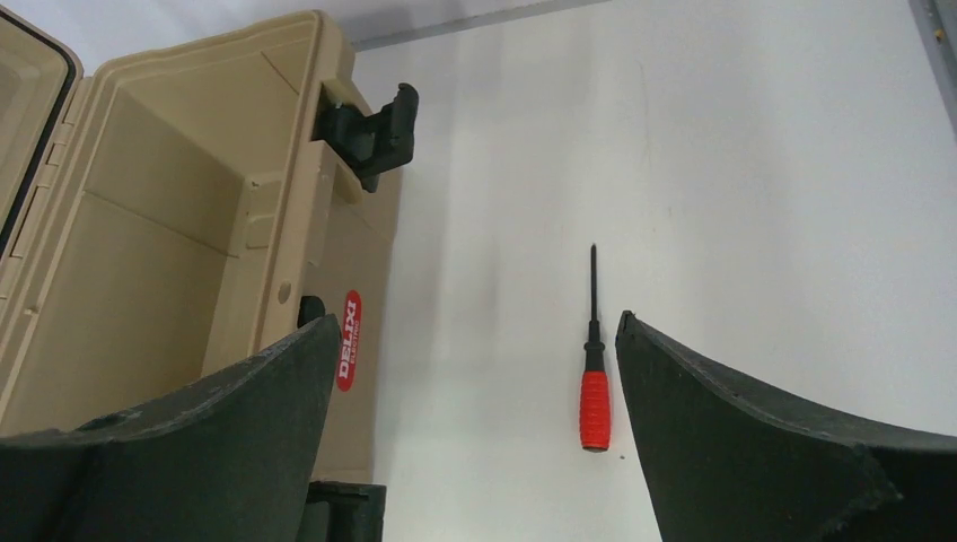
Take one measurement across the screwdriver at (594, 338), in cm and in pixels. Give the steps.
Physical span ≈ 16.7 cm
Edge pixels: (594, 244), (594, 451)
Span in the image = 451 - 244 = 207 px
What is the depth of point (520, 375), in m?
0.40
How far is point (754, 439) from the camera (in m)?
0.07
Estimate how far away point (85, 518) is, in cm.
5.7
